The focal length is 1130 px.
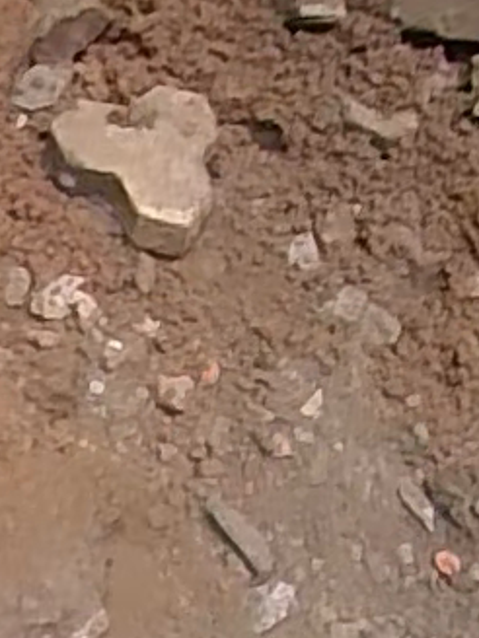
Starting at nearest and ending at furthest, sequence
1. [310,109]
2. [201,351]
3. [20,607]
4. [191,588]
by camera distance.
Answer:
[20,607]
[191,588]
[201,351]
[310,109]

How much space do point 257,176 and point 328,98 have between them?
109 millimetres

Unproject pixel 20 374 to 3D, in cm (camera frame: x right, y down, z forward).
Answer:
(-20.0, 5.1, 103.2)

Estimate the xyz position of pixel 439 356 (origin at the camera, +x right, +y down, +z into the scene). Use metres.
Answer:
(0.206, 0.040, 1.165)

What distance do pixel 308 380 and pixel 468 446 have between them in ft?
0.596

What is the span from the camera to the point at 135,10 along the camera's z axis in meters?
1.222

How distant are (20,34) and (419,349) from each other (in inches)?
21.84

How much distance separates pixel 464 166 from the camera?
119.3 cm

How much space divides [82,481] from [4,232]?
0.276 meters

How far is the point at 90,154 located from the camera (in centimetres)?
112.1

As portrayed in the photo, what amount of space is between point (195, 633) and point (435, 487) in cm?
29.0

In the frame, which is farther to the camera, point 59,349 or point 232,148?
point 232,148

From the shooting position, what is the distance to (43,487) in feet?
3.130

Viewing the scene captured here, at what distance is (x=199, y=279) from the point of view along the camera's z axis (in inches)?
44.53

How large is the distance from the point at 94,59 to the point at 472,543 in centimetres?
64.7

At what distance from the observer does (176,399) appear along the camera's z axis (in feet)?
3.564

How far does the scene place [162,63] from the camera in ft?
4.006

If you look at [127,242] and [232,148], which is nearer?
[127,242]

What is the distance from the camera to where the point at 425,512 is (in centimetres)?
110.2

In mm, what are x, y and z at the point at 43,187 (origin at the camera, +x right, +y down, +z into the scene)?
(-193, -129, 1129)

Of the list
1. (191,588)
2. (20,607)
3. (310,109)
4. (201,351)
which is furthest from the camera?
(310,109)

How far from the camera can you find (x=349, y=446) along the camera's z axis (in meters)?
1.104

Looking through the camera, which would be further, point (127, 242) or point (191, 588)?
point (127, 242)
